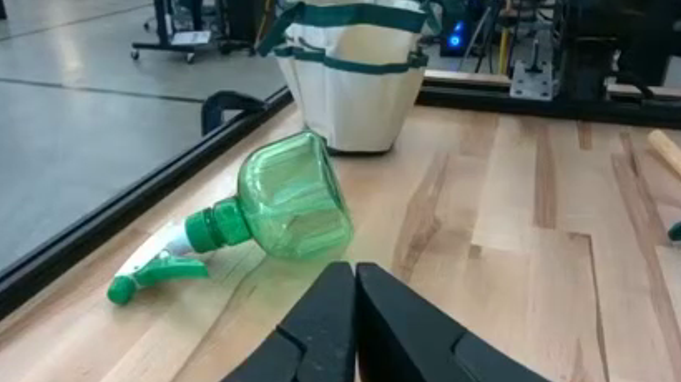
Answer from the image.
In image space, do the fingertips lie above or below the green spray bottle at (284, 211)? Below.
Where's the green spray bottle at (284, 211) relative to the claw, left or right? Left.
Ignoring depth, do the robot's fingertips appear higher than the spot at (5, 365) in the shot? Yes.
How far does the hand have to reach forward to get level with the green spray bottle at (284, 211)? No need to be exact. 0.25 m.
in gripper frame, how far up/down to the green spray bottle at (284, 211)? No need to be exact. 0.08 m down.
